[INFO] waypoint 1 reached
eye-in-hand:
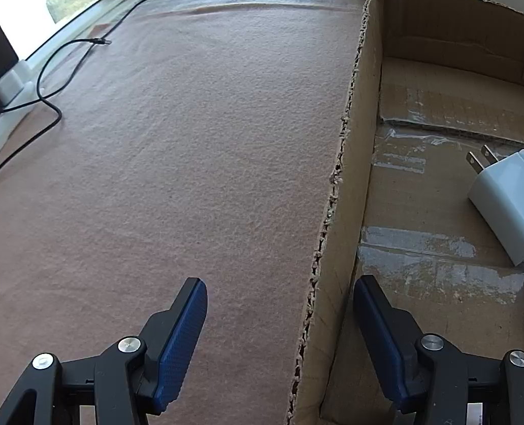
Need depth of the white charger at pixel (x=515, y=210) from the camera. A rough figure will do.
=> 10 cm.
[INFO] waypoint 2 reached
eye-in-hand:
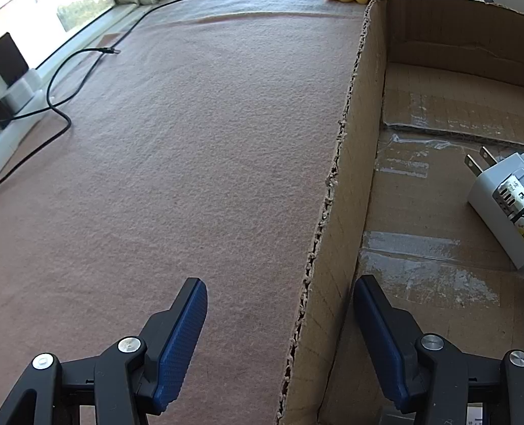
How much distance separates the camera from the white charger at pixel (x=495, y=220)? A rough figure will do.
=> 11 cm.
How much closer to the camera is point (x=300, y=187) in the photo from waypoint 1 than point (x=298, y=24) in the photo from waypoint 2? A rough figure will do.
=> 12 cm.
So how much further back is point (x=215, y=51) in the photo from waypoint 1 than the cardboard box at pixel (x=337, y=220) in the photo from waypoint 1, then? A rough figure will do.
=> 16 cm.
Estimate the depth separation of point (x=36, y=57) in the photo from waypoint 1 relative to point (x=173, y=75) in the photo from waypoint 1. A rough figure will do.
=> 9 cm.
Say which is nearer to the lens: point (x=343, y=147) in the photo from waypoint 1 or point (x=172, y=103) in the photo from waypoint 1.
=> Point (x=343, y=147) in the photo from waypoint 1.
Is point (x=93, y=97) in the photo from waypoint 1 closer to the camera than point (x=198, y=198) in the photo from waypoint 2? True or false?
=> False.
